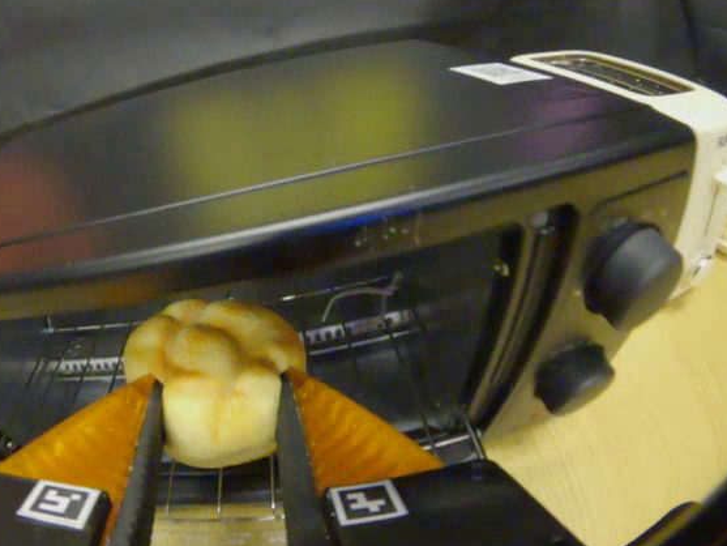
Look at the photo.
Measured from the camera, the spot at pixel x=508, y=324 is 5.5 in away.
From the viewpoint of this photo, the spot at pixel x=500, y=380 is 6.6 in away.
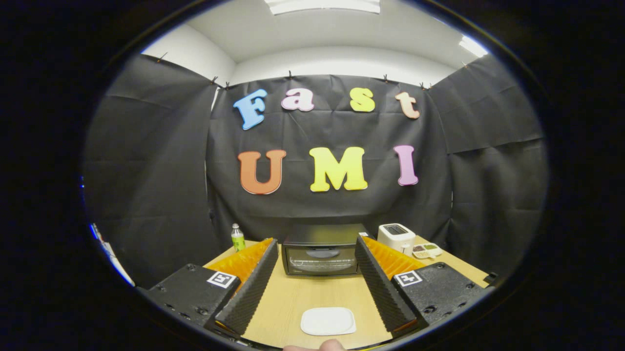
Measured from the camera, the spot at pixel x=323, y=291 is 16.7 in away.
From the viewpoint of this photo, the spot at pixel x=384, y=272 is 3.1 in away.
